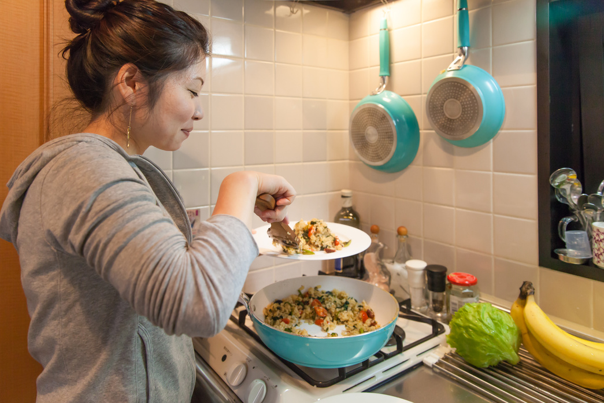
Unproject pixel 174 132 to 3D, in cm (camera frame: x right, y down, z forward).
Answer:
(-23, -13, 73)

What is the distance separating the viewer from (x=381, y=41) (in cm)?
137

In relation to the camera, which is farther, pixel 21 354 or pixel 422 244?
pixel 422 244

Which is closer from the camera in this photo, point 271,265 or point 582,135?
point 582,135

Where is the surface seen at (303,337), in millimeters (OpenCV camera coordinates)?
(2, 281, 817)

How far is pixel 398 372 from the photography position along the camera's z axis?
928mm

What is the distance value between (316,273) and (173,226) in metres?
1.09

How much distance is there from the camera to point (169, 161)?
122 centimetres

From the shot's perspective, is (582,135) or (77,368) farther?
(582,135)

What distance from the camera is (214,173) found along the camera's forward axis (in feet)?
4.28

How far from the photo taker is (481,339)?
89 centimetres

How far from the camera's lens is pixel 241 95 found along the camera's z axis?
4.37ft

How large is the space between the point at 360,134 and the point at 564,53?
0.65 m

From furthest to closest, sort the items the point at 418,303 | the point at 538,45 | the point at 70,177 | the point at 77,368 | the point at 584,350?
1. the point at 418,303
2. the point at 538,45
3. the point at 584,350
4. the point at 77,368
5. the point at 70,177

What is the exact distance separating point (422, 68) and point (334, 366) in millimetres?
975

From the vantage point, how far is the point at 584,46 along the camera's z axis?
1014 mm

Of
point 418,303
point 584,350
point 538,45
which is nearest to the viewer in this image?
point 584,350

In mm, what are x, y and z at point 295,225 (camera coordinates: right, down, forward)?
(-21, 72, 1167)

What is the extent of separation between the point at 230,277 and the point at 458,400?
0.61 metres

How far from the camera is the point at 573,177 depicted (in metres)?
0.99

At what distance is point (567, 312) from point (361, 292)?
0.53 m

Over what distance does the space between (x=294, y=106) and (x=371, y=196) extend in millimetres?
458

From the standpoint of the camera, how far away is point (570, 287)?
1019 mm
